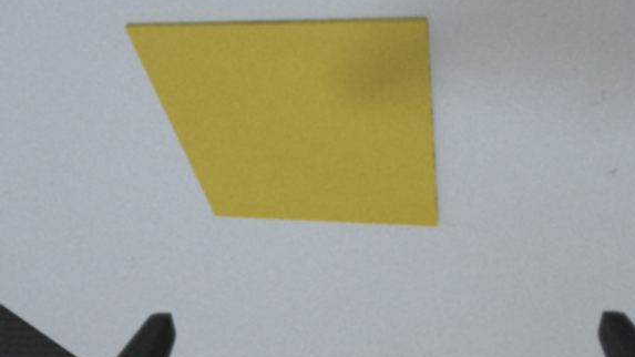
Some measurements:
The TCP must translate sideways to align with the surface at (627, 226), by 9 centimeters to the right.
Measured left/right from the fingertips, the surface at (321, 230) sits 2 centimeters to the left.
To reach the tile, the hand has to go left.
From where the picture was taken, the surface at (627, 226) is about 22 centimeters away.
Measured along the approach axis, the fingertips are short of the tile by 8 centimeters.
